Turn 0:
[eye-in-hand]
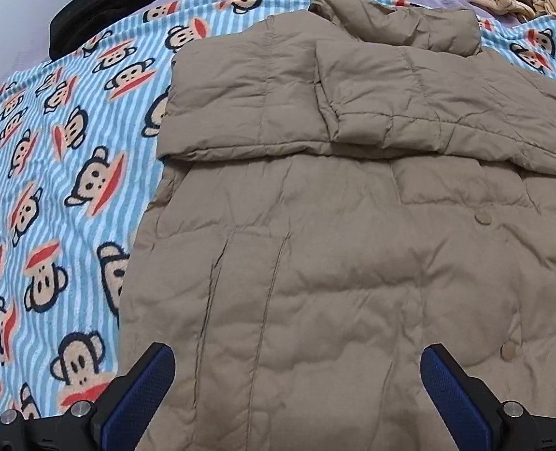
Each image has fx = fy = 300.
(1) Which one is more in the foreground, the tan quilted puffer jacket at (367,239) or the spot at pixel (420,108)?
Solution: The tan quilted puffer jacket at (367,239)
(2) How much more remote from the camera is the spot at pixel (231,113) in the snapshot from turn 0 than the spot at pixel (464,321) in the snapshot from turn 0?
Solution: Approx. 3.5 inches
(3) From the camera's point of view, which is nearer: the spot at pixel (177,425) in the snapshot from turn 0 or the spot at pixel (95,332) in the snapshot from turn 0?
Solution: The spot at pixel (177,425) in the snapshot from turn 0
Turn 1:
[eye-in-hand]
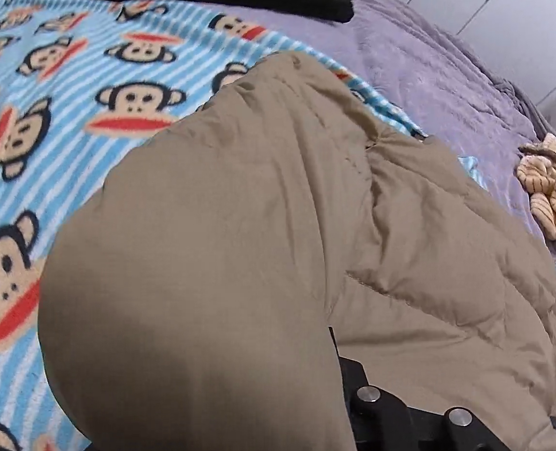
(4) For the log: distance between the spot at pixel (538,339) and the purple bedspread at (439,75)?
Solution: Approx. 25.0 inches
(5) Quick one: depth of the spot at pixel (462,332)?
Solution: Approx. 5.4 inches
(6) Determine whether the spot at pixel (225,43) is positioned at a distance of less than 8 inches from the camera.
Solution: No
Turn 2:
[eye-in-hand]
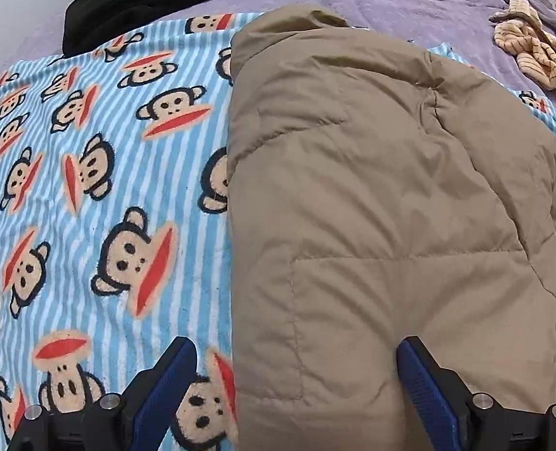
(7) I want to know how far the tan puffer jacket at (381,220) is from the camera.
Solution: Approx. 4.8 inches
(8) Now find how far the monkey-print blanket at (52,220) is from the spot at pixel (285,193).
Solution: Approx. 9.7 inches
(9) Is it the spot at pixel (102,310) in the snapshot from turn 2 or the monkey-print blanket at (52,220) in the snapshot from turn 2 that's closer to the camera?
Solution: The spot at pixel (102,310) in the snapshot from turn 2
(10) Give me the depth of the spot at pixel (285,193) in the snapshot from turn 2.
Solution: Approx. 5.4 inches
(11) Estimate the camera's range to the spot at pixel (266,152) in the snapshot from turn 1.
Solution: Approx. 5.2 inches
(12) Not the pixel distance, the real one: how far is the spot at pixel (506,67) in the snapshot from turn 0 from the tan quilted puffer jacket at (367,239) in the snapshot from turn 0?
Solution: Approx. 12.7 inches
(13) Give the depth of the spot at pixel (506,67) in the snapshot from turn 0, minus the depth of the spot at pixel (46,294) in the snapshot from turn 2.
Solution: 2.0 inches
